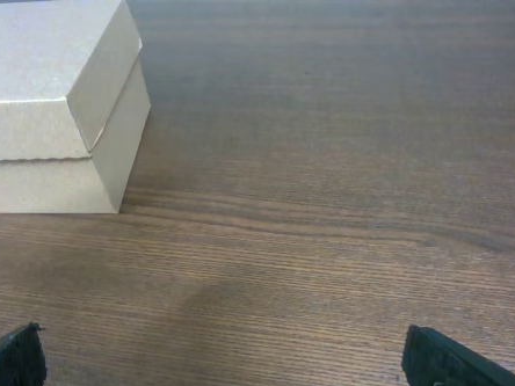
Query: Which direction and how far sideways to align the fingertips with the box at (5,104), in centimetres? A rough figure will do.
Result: 12 cm to the left
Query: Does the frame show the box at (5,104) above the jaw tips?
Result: yes
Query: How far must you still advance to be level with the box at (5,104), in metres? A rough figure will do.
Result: 0.14 m
